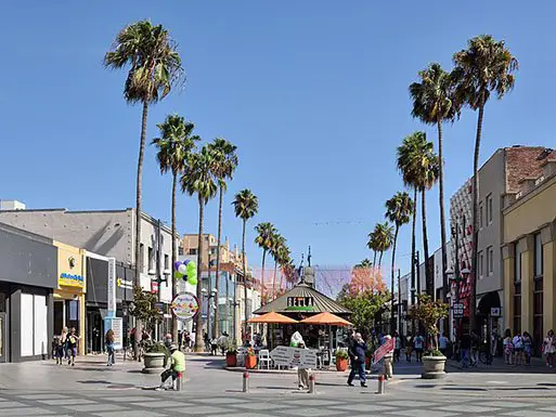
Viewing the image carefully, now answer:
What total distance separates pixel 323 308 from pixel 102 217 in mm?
20619

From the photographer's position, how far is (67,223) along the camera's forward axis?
55.1 metres

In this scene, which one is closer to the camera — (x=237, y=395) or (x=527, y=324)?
(x=237, y=395)

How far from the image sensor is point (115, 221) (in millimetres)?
54100

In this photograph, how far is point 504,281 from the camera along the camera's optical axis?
48.7 metres

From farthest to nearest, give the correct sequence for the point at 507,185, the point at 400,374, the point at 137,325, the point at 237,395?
the point at 507,185 → the point at 137,325 → the point at 400,374 → the point at 237,395

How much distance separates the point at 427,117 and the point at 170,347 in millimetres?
24194

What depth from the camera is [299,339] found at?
30371 millimetres

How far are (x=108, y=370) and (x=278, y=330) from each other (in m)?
11.1

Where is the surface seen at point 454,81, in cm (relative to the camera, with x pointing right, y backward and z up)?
(880, -4301, 632)

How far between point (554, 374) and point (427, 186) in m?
27.6

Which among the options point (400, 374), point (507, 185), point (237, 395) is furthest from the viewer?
point (507, 185)

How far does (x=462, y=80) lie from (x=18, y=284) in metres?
23.0

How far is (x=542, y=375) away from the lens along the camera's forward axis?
101ft

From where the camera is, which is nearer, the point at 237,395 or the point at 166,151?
the point at 237,395

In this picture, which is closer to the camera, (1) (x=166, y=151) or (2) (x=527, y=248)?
(2) (x=527, y=248)

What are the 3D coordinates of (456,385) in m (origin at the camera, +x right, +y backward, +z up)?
(5.63, -27.19, -5.57)

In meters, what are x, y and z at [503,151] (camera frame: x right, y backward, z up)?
(12.77, -48.94, 3.25)

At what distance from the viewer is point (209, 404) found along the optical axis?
20.7 metres

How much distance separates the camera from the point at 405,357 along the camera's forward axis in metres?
51.8

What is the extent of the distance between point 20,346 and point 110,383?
11387 millimetres

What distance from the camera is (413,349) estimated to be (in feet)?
176

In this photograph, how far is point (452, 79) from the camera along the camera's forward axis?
4317 cm
